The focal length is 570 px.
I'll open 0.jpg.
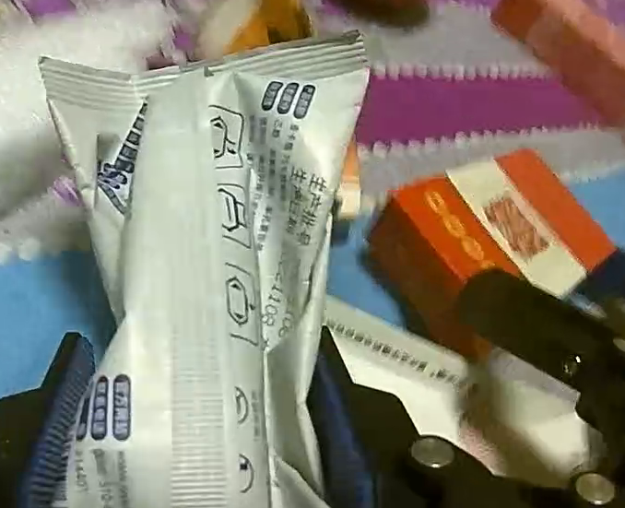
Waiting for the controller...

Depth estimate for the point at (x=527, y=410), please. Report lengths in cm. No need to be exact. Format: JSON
{"answer_cm": 15}
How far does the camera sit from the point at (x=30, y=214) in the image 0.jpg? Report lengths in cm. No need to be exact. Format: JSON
{"answer_cm": 14}
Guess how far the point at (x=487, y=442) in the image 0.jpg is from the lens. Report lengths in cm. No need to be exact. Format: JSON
{"answer_cm": 14}
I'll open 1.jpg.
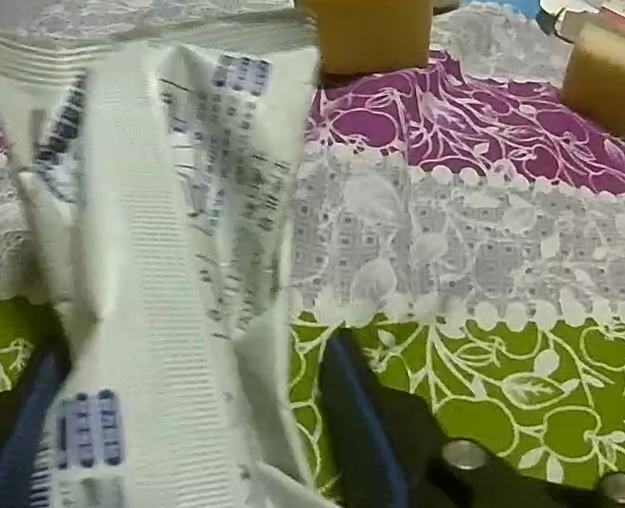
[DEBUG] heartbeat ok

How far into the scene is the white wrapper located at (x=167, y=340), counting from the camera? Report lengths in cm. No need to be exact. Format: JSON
{"answer_cm": 8}
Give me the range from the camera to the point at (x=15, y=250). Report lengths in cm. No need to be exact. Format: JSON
{"answer_cm": 13}
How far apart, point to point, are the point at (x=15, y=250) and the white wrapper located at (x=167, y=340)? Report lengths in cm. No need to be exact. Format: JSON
{"answer_cm": 7}
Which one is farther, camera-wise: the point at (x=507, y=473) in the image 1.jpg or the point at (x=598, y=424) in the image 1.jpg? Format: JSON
{"answer": "point at (x=598, y=424) in the image 1.jpg"}
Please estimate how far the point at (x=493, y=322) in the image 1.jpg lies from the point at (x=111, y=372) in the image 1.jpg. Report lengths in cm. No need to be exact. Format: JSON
{"answer_cm": 9}
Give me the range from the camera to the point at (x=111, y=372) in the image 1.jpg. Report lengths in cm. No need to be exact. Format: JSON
{"answer_cm": 8}
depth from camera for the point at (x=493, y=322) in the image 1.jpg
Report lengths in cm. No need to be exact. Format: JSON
{"answer_cm": 14}
